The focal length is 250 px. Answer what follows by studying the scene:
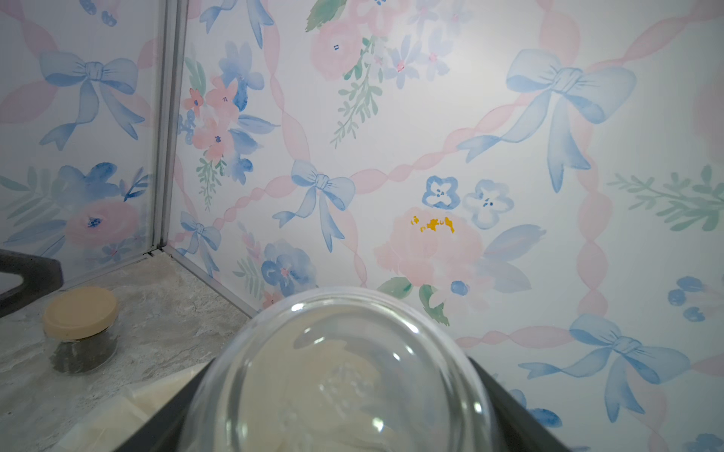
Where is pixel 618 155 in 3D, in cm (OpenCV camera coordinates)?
(37.6, -9.1, 34.8)

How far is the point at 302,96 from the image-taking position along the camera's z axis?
19.29 inches

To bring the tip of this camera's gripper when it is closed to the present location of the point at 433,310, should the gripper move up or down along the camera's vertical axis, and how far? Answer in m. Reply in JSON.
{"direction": "down", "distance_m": 0.106}

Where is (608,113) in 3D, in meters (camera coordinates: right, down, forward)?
(0.355, -0.143, 0.343)

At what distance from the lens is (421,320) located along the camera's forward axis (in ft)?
0.284

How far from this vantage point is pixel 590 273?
392 mm

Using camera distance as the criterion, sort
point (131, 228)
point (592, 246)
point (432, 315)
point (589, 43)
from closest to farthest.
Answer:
point (589, 43) < point (592, 246) < point (432, 315) < point (131, 228)

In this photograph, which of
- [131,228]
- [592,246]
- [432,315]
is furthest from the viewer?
[131,228]

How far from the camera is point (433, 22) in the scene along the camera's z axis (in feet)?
1.272

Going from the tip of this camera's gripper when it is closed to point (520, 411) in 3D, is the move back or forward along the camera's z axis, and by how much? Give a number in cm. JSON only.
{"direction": "back", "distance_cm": 3.0}

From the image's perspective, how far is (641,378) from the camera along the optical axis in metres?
0.400

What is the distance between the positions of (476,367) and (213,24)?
683mm

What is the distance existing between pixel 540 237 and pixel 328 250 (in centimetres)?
38.3

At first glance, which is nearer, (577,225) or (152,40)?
(577,225)

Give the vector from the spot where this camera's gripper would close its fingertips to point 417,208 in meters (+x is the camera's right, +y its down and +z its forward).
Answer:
(0.130, -0.082, 0.371)

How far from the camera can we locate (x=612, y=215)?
36.6 cm

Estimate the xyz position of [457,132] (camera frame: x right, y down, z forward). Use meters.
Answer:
(0.182, -0.144, 0.413)

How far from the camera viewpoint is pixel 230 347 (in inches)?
3.01

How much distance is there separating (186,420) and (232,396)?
0.016m

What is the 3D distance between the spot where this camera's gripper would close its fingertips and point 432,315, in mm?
459

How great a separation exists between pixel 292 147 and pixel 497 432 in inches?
20.54

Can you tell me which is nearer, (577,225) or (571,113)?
(571,113)

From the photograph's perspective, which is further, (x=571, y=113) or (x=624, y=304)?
(x=624, y=304)

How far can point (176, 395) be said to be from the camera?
75 millimetres

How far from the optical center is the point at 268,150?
54.5cm

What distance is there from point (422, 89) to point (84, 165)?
659mm

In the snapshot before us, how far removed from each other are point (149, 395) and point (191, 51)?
62.5cm
